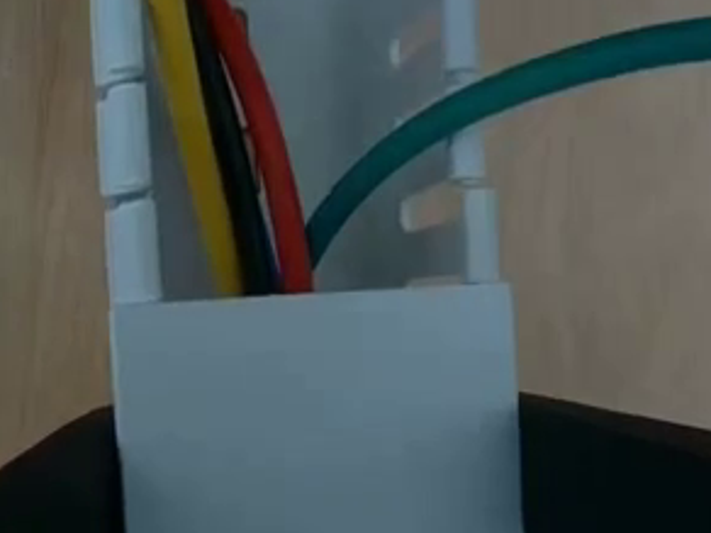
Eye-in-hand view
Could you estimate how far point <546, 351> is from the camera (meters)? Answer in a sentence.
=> Point <546, 351> appears at a camera distance of 0.151 meters.
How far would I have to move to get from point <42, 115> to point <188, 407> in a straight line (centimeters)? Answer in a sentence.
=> Point <42, 115> and point <188, 407> sit about 6.4 centimeters from each other.
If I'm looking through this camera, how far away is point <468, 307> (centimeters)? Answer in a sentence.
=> Point <468, 307> has a depth from the camera of 9.3 centimeters.
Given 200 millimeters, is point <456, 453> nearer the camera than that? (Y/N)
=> Y.
